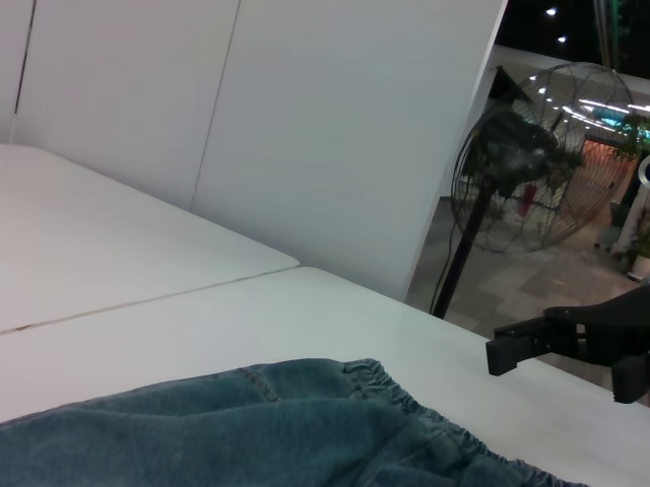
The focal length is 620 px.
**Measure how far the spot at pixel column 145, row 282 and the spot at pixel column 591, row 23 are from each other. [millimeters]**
Approx. 3702 millimetres

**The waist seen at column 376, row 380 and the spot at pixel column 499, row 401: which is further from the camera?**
The spot at pixel column 499, row 401

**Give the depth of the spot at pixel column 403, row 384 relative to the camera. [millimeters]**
Approx. 562 millimetres

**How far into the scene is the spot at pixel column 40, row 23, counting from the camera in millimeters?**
Approx. 1045 millimetres

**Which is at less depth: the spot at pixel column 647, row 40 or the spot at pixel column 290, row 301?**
The spot at pixel column 290, row 301

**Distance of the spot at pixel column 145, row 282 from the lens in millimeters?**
Approx. 627 millimetres

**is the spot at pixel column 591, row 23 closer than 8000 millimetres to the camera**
Yes

